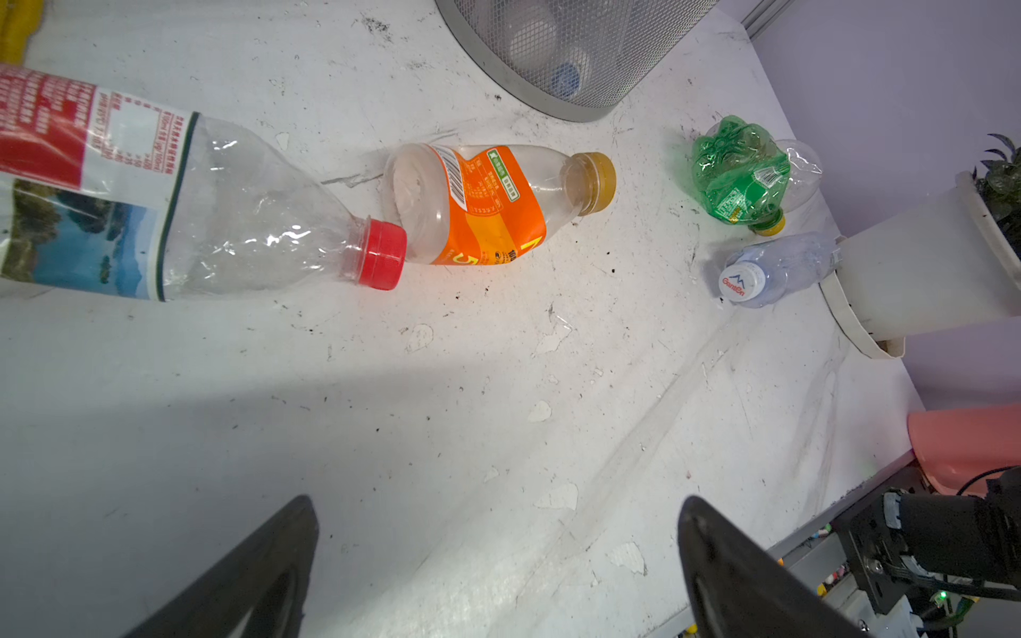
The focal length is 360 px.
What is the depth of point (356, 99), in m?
0.232
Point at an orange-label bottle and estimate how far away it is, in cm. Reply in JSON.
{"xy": [498, 222], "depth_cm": 21.9}
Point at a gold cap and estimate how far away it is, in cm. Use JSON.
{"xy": [601, 174], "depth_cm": 24.4}
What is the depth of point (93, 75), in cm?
17.0
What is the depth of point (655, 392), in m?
0.270
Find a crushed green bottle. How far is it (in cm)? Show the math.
Position in the image: (742, 167)
Opposite edges: (734, 224), (746, 122)
Size in pixels = √((746 − 734)² + (224 − 122)²) = 103 px
Physical size ≈ 10.0 cm
Distance = focal length × physical size ÷ size in pixels = 360 × 10.0 ÷ 103 = 35.0 cm
